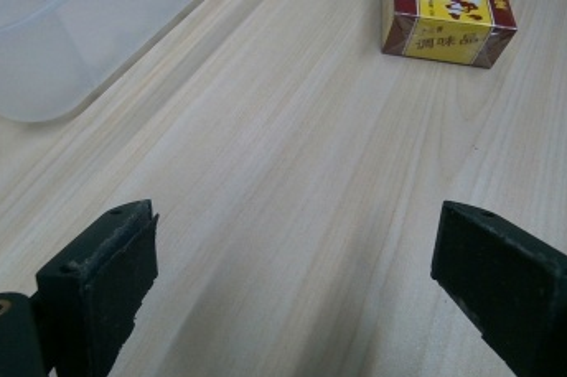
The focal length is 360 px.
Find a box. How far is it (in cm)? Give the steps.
Pixel: (459, 32)
Edges: (383, 33), (515, 33)
Span in the image = 515 - 383 = 132 px
True span ≈ 6.1 cm
Depth = focal length · true span / span in the image = 360 · 6.1 / 132 = 16.6 cm
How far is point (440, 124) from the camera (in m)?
0.168
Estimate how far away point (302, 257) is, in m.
0.133
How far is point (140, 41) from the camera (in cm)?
17.8
